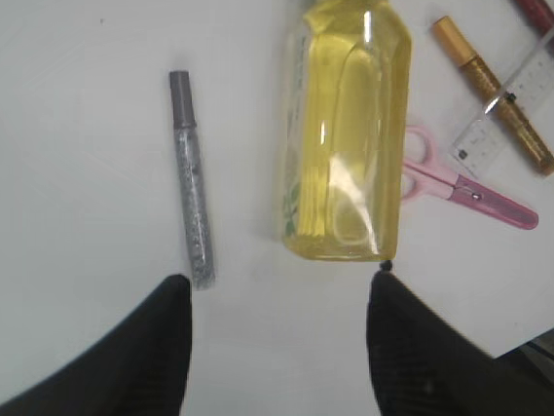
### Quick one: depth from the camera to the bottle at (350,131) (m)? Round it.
0.25

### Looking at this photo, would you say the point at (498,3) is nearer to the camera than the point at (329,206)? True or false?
false

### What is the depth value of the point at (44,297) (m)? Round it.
0.28

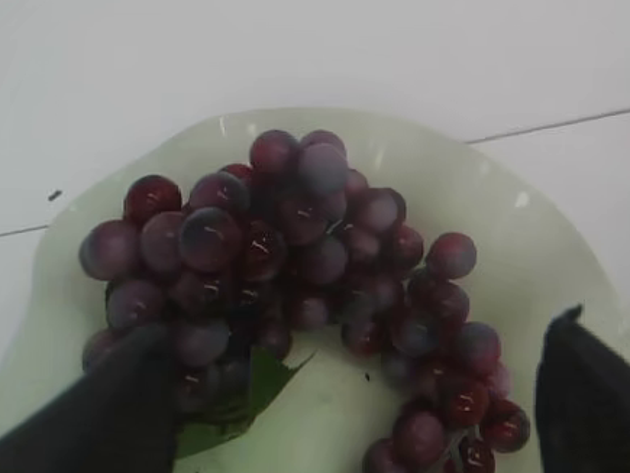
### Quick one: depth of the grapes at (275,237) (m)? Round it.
0.22

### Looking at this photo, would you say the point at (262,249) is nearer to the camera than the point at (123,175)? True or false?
true

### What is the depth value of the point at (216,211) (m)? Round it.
0.20

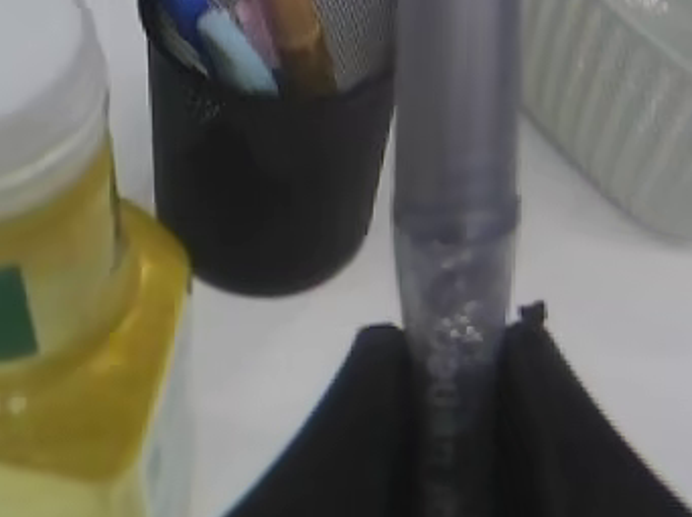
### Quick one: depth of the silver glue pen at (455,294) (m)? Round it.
0.10

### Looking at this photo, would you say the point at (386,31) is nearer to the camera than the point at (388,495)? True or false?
false

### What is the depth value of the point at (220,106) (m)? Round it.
0.28

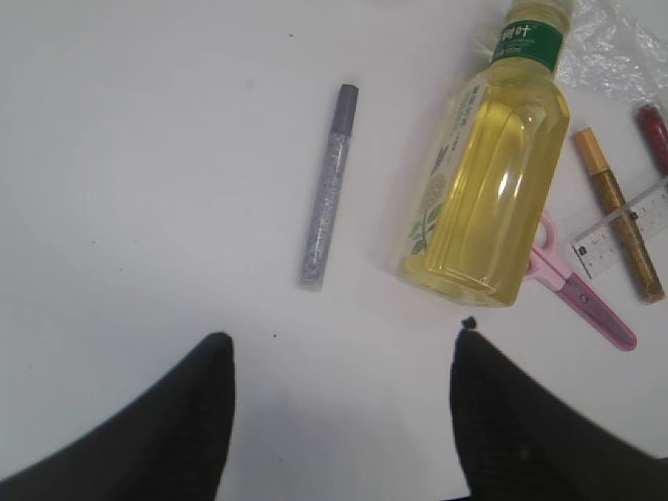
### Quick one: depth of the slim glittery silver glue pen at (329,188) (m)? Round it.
0.31

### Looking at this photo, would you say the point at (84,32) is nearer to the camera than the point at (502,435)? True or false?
false

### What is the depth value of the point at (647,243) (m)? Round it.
0.36

